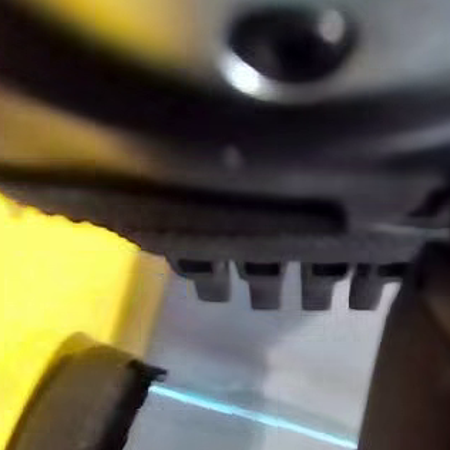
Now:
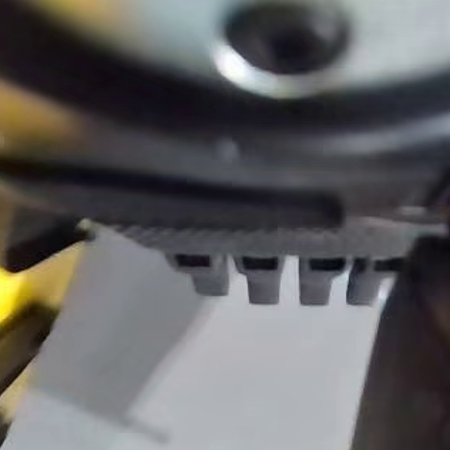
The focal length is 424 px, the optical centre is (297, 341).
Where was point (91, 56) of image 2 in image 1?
on the gripper
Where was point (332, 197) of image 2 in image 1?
on the gripper
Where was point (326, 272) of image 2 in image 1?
on the gripper
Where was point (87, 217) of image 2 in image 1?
on the gripper
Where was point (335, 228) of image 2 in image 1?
on the gripper
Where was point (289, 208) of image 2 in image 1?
on the gripper
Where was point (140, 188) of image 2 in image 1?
on the gripper
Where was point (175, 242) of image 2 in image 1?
on the gripper
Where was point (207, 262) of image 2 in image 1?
on the gripper
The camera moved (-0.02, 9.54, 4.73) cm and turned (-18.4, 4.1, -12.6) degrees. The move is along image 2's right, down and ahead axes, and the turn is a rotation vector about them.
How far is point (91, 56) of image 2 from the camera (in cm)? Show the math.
In image 1: it moves with the camera, so can't triangulate
Depth by eye ~ 4.2 cm
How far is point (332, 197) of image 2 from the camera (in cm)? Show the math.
In image 1: it moves with the camera, so can't triangulate
Depth by eye ~ 5.5 cm
